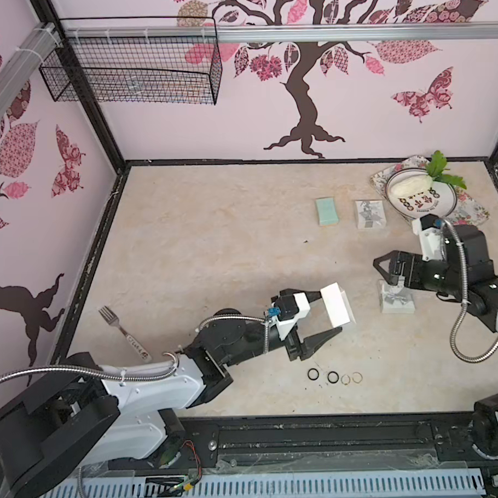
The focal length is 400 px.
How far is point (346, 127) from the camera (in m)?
1.202
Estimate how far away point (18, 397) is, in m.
0.446
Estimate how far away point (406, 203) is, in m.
1.114
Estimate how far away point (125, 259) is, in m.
1.021
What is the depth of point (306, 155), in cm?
124.5
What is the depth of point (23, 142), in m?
0.833
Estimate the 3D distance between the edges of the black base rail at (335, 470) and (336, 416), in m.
0.089
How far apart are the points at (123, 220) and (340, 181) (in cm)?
62.5
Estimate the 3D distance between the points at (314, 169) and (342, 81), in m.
0.281
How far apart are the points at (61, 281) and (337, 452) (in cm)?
73.5
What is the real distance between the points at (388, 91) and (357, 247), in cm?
44.1
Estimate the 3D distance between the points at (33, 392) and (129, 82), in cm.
71.7
